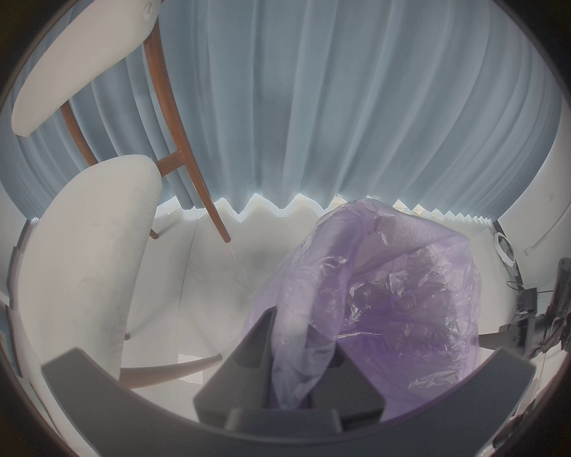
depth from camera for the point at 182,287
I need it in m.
0.473
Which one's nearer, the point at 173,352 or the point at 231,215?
point at 173,352
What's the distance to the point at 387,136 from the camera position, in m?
0.431
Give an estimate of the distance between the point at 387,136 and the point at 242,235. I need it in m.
0.668
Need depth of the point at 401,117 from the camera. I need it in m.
0.358
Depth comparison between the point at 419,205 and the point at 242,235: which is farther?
point at 419,205
